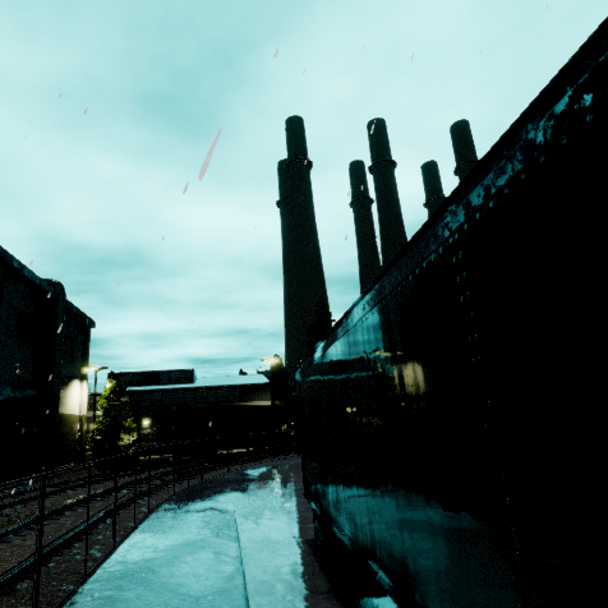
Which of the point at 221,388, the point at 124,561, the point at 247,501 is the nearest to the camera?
the point at 124,561

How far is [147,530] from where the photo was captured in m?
10.8

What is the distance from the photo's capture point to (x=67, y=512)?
510 inches

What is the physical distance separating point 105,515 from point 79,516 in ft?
5.05

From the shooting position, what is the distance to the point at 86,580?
7083mm

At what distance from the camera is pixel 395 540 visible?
361cm

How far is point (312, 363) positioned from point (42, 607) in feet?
19.0

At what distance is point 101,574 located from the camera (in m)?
7.53

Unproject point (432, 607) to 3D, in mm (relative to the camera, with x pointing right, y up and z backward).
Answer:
(919, -2201, -2927)

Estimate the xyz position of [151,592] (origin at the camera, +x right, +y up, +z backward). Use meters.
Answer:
(-2.69, -5.09, -6.76)

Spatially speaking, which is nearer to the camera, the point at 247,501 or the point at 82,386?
the point at 247,501

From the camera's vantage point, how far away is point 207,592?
23.9 feet

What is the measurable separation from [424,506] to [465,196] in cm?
218

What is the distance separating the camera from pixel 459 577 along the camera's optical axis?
2.55m

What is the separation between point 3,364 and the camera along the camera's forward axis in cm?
2797

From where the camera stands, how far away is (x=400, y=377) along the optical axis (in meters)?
3.38

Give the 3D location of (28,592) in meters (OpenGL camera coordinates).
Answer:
(-4.66, -4.89, -6.35)

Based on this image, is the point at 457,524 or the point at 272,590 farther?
the point at 272,590

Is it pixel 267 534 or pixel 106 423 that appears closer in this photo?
pixel 267 534

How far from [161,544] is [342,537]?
6.21 meters

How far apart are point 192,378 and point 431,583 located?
171 feet

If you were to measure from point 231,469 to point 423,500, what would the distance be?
81.5ft

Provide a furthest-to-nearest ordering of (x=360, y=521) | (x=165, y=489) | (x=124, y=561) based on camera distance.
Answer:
(x=165, y=489)
(x=124, y=561)
(x=360, y=521)
